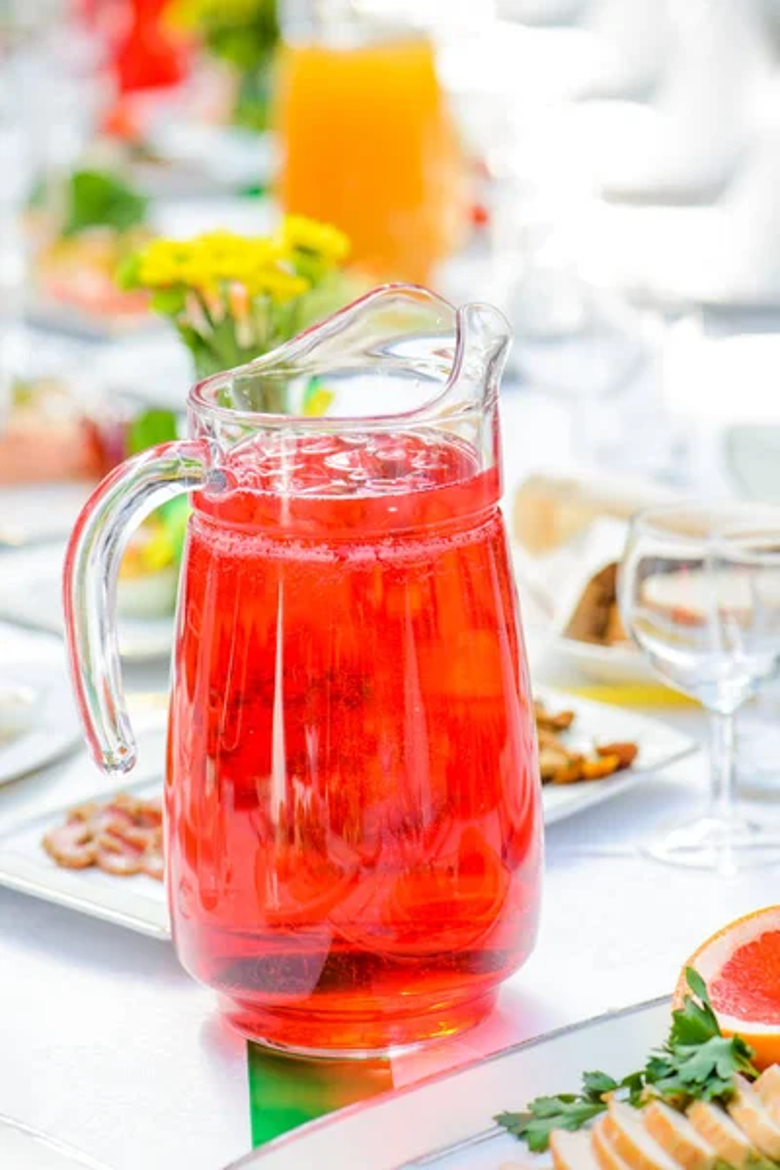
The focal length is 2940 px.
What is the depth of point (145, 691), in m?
1.338
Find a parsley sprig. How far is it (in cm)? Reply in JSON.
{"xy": [660, 1075], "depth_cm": 85.7}
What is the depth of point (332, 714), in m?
0.921
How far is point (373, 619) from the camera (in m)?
0.921
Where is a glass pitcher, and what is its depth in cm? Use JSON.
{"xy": [340, 685], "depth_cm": 92.0}
